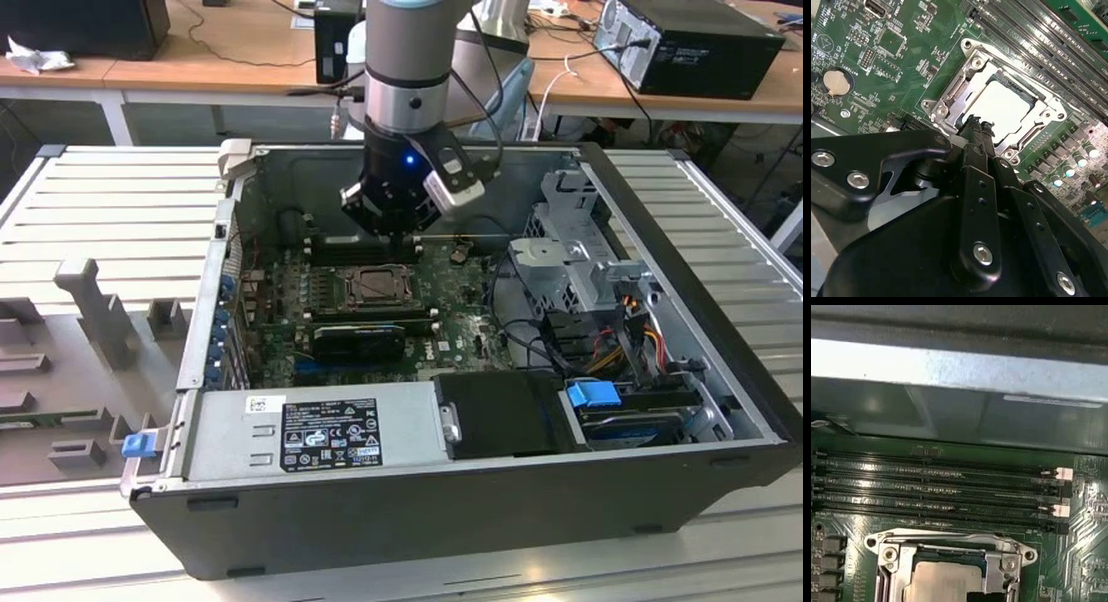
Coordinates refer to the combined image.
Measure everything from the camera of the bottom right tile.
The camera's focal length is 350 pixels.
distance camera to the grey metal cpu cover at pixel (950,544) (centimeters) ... 20.3
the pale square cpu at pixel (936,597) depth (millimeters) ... 195
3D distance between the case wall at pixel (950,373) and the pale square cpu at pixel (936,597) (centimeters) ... 16.4
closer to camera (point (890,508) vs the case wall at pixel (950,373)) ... case wall at pixel (950,373)
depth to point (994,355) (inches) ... 2.5
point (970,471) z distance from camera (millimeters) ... 208
